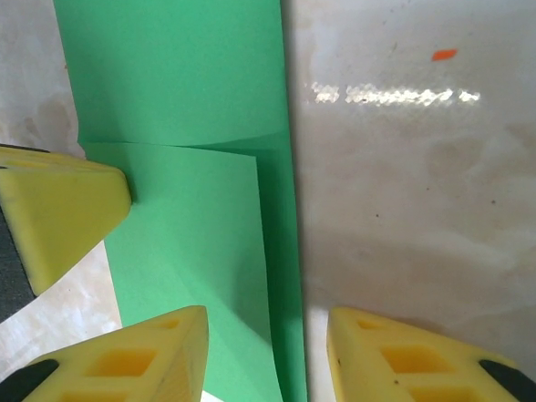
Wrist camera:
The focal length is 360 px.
Query: Say which of the green paper at pixel column 187, row 244 and the small orange fleck at pixel column 442, row 55 is closer to the gripper's fingertips.
Result: It's the green paper that's closer.
Query: Compared with the jaws, is the green sheet at pixel column 174, row 46 on the left or the right?
Result: Left, judging by the image.
Query: How much more must the gripper move forward for its fingers to be level with the green sheet at pixel column 174, row 46? Measure in mm.
Result: It's 36 mm.
